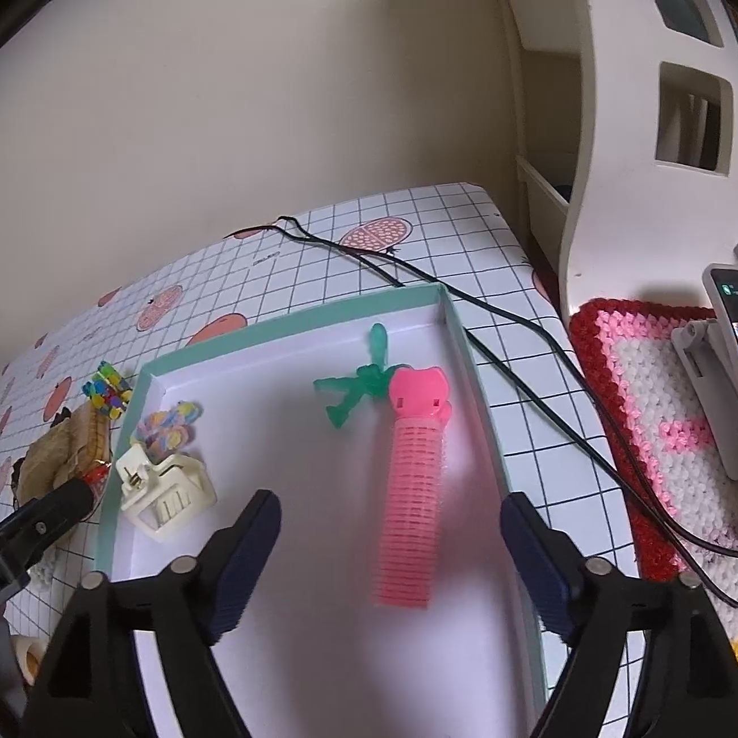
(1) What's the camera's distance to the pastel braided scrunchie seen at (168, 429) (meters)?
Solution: 0.186 m
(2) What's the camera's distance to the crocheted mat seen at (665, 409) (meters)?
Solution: 0.162 m
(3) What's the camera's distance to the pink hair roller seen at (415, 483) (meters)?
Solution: 0.138 m
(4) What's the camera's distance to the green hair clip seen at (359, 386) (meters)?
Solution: 0.190 m
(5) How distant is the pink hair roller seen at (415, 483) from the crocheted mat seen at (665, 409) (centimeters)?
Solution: 16.1 cm
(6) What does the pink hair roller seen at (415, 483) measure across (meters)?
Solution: 0.022 m
